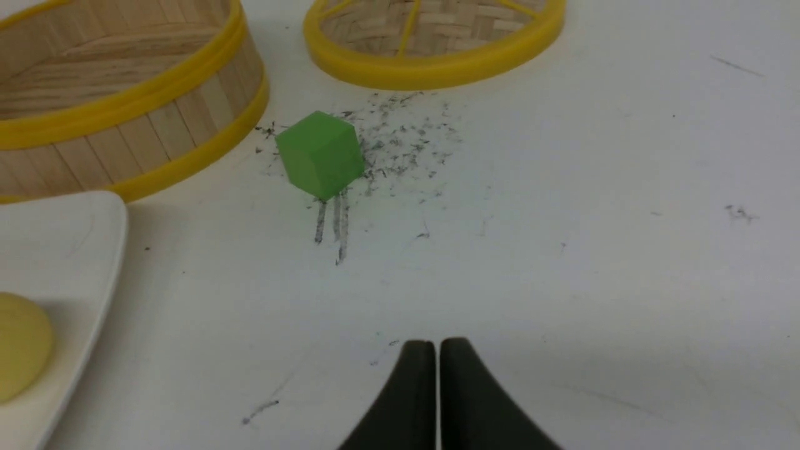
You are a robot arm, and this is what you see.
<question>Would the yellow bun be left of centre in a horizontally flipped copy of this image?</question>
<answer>No.</answer>
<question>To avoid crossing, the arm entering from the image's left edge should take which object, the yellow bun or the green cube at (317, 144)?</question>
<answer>The yellow bun.</answer>
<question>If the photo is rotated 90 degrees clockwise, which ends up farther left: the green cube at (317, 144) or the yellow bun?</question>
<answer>The yellow bun.</answer>
